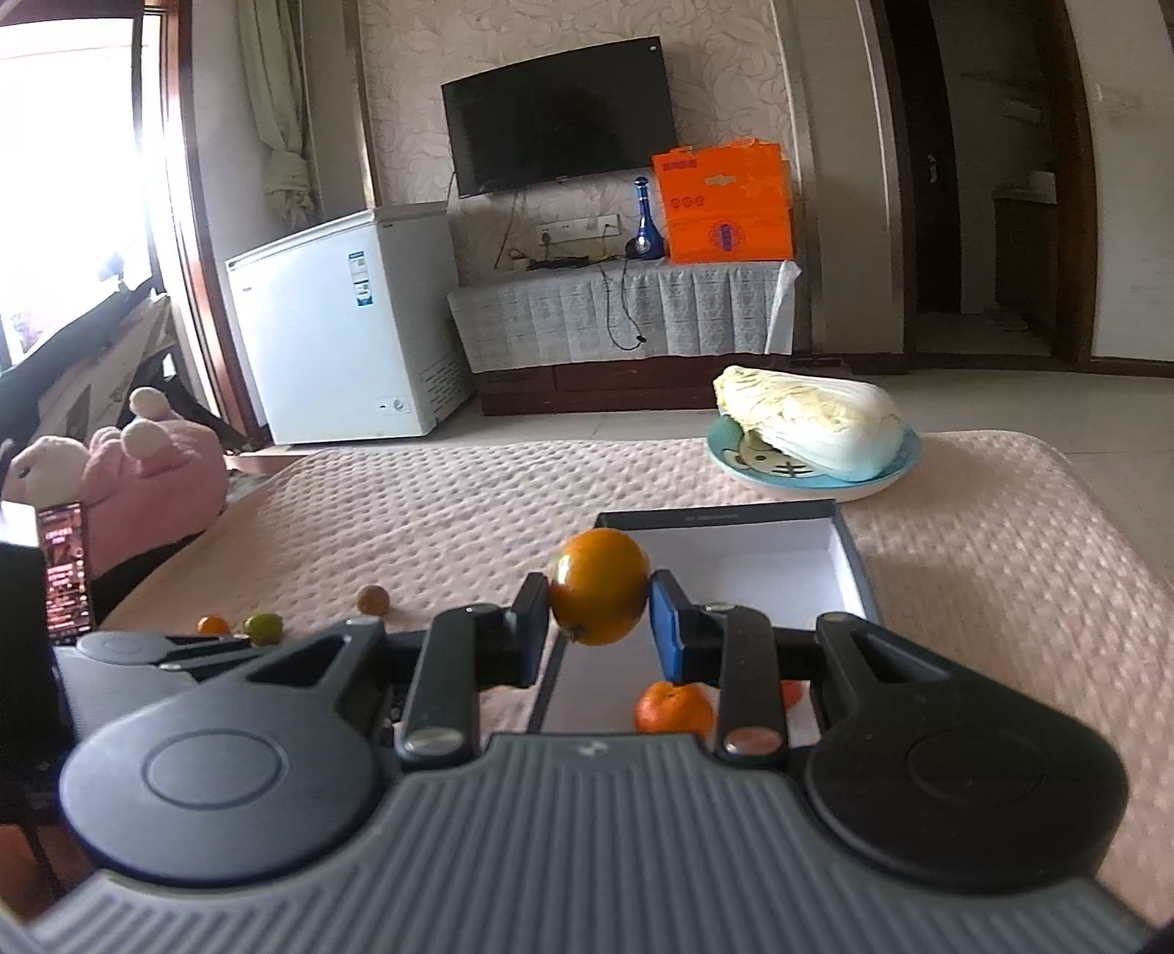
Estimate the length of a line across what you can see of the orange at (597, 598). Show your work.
Real size ≈ 3.0 cm
Opposite edges: (591, 645), (607, 528)
Size in the image = √((607 − 591)² + (645 − 528)²) = 118 px
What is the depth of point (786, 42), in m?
1.515
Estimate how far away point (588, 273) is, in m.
1.745
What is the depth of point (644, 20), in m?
1.622
